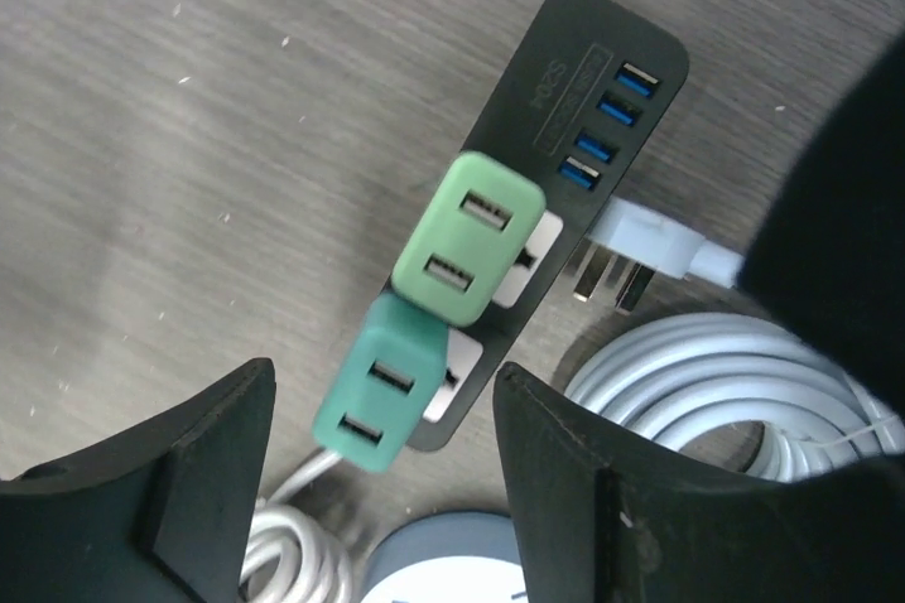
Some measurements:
Reading the objects left to right like words in a sentence, does the dark green plug located at 398,352 come after or before the black power strip? Answer in JSON.
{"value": "before"}
Turn the image a quarter turn anticlockwise: which of the black power strip or the light green plug located at 467,239 is then nearer the right-hand edge? Answer in JSON.
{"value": "the light green plug"}
An instruction says 'move ___ from the loose white plug located at 645,244 to reach the dark green plug located at 398,352' in the camera's view. Which word would make it wrong, left or right? Answer in JSON.
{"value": "right"}
To tow the loose white plug located at 645,244 further from the centre of the photo, which side of it should the rope be tied to, left or right? Answer in JSON.
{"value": "right"}
